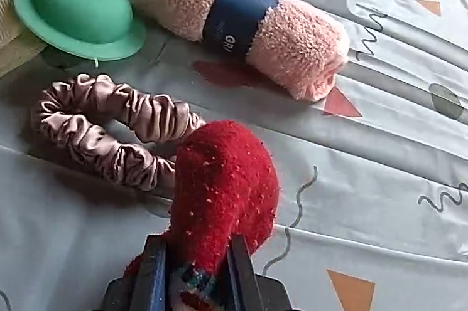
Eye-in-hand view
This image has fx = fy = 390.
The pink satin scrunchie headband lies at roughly 16.3 centimetres from the camera.
